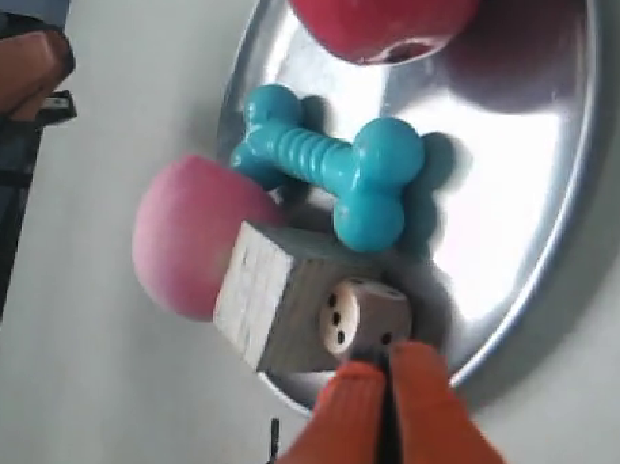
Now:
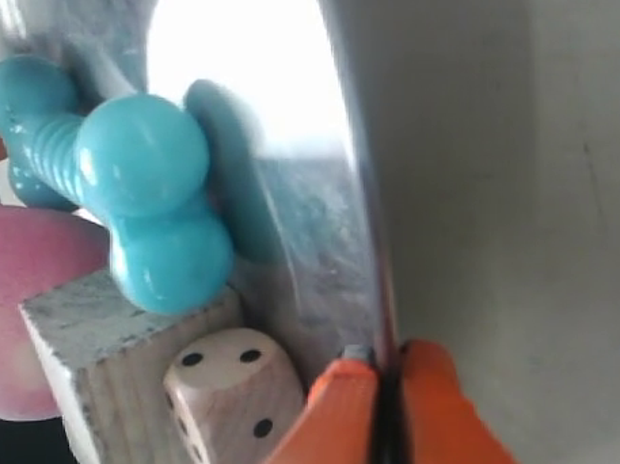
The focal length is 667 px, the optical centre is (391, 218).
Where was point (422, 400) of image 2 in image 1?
on the gripper
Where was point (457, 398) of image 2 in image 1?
on the gripper
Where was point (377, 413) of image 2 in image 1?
on the gripper
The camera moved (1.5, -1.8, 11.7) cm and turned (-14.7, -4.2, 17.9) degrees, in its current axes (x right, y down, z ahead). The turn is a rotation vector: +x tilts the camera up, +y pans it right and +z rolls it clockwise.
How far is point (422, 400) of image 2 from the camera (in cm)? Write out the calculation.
In image 1: it moves with the camera, so can't triangulate
Depth ~ 9.4 cm
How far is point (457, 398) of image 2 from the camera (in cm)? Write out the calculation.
In image 1: it moves with the camera, so can't triangulate
Depth ~ 9.6 cm
